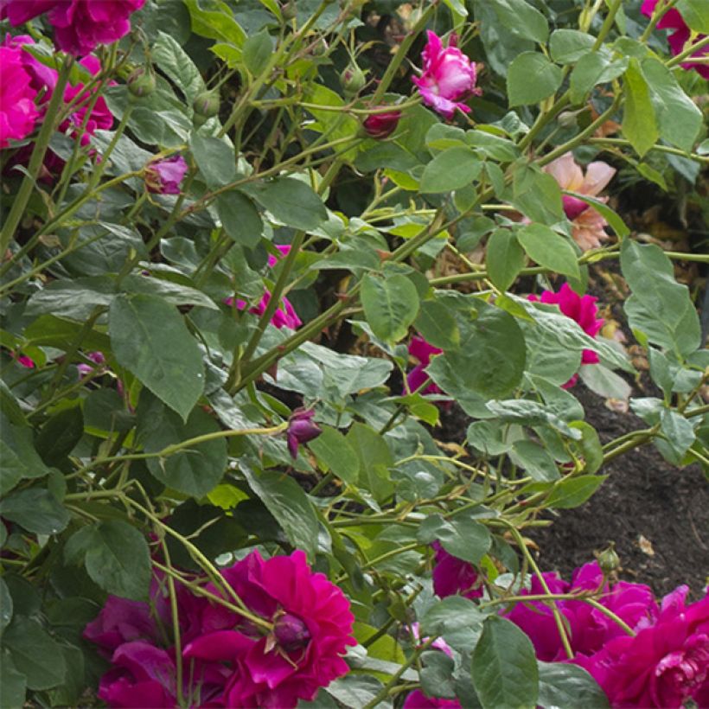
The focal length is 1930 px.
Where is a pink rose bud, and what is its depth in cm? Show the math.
Pixel: (445, 77)
Edge pixels: (434, 32), (452, 117)
Span in pixels = √((452 - 434)² + (117 - 32)²) = 87 px
Physical span ≈ 4.6 cm
Distance from the camera = focal length · physical span / span in pixels = 1930 · 4.6 / 87 = 102.0 cm
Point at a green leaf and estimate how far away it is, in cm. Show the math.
Pixel: (157, 349)
Edge pixels: (119, 296), (194, 404)
Span in pixels = √((194 - 119)² + (404 - 296)²) = 131 px
Physical span ≈ 6.2 cm
Distance from the camera = focal length · physical span / span in pixels = 1930 · 6.2 / 131 = 91.3 cm
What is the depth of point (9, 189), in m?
1.08
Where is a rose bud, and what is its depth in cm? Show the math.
Pixel: (301, 430)
Edge pixels: (291, 456), (309, 409)
Span in pixels = √((309 - 291)² + (456 - 409)²) = 50 px
Physical span ≈ 2.4 cm
Distance from the camera = focal length · physical span / span in pixels = 1930 · 2.4 / 50 = 92.6 cm
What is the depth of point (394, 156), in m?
1.01
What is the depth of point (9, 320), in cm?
104.8
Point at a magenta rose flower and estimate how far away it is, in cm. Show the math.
Pixel: (581, 613)
Edge pixels: (515, 623), (654, 599)
Span in pixels = √((654 - 515)² + (623 - 599)²) = 141 px
Physical span ≈ 7.7 cm
Distance from the camera = focal length · physical span / span in pixels = 1930 · 7.7 / 141 = 105.4 cm
